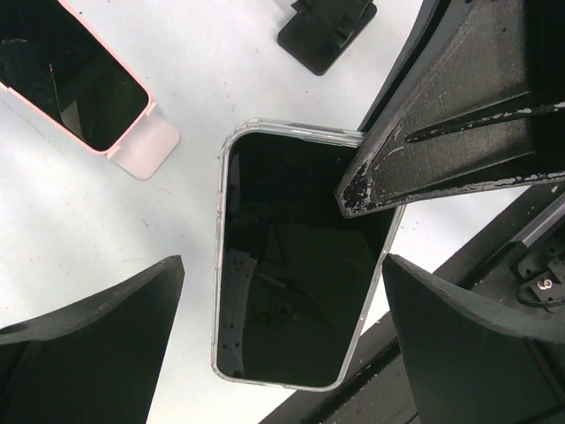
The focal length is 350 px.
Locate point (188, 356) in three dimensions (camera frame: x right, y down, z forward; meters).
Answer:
(-0.099, 0.145, 0.352)

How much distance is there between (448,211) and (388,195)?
313mm

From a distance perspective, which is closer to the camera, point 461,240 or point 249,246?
point 249,246

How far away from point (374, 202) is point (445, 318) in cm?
5.2

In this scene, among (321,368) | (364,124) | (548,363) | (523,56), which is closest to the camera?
(548,363)

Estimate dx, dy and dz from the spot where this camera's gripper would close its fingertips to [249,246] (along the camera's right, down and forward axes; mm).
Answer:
(-14, -4, 5)

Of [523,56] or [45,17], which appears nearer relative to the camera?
[523,56]

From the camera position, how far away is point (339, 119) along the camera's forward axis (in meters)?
0.398

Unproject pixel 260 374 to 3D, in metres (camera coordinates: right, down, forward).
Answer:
(-0.013, 0.085, 0.182)

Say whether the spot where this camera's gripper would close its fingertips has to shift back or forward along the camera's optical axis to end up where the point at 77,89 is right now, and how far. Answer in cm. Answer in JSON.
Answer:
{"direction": "forward", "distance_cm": 12.2}

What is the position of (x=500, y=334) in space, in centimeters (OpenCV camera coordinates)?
(4.2, 2.3, 6.7)

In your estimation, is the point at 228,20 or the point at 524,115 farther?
the point at 228,20

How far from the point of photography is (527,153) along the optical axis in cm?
11.6

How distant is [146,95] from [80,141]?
69 mm

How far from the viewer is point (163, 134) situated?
1.216 ft

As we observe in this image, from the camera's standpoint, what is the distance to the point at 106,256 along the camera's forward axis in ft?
1.163

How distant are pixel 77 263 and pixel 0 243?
0.078 meters

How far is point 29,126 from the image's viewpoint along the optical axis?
361mm

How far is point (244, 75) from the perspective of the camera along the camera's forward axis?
39.2 centimetres

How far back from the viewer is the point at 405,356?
0.401ft

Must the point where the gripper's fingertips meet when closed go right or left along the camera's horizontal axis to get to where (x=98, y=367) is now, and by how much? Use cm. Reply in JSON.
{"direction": "left", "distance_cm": 4.5}

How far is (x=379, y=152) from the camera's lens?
0.124m

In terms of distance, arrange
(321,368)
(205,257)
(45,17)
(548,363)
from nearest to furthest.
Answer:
(548,363)
(321,368)
(45,17)
(205,257)

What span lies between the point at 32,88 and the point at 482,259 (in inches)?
18.27

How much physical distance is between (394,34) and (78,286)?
1.499ft

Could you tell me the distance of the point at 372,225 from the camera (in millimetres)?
146

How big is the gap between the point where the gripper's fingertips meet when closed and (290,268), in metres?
0.012
